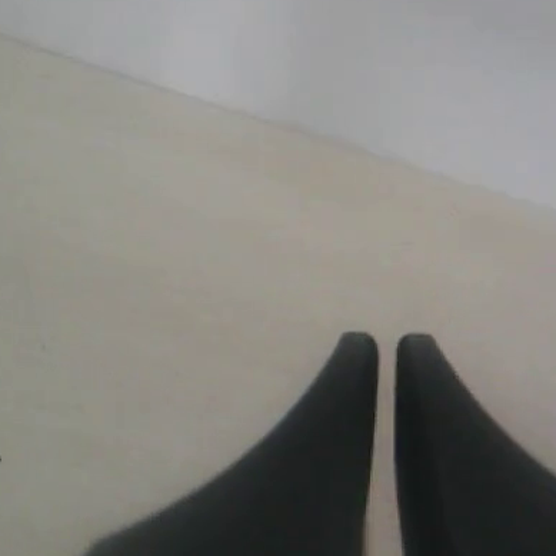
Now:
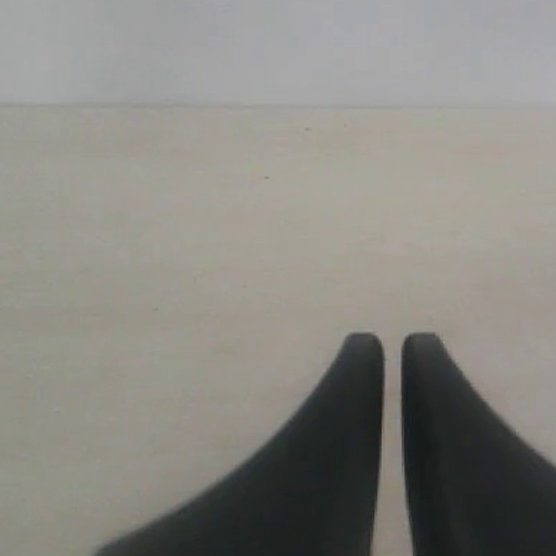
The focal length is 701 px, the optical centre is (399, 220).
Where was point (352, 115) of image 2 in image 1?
[500, 227]
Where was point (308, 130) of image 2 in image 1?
[455, 231]
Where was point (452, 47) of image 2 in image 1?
out of view
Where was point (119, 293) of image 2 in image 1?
[245, 352]
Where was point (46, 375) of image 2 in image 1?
[159, 419]
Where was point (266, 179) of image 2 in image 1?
[406, 272]
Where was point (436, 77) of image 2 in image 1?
out of view
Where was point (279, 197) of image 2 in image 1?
[414, 296]
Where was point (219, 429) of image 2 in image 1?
hidden
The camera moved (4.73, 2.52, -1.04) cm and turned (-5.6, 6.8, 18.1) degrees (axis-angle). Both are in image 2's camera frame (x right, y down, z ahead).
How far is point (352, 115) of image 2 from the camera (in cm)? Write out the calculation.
Same point in image 1: (500, 227)
Lens distortion: small
Corrected for the turn = (500, 227) rotated by (5.6, -6.8, -18.1) degrees = (404, 141)
Parallax in x = 404 - 352 = 52 px
Pixels from centre = 404 - 399 = 5 px
Depth = (focal length × move right - pixels from centre × move ahead) / parallax = (701 × 4.73 - 5 × (-1.04)) / 52 = (3315.73 - (-5.2)) / 52 = 3320.93 / 52 = 63.9 cm
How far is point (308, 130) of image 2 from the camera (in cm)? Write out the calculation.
Same point in image 1: (455, 231)
Lens distortion: small
Corrected for the turn = (455, 231) rotated by (5.6, -6.8, -18.1) degrees = (363, 159)
Parallax in x = 363 - 308 = 55 px
Pixels from centre = 363 - 399 = -36 px
Depth = (focal length × move right - pixels from centre × move ahead) / parallax = (701 × 4.73 - (-36) × (-1.04)) / 55 = (3315.73 - 37.44) / 55 = 3278.29 / 55 = 59.6 cm
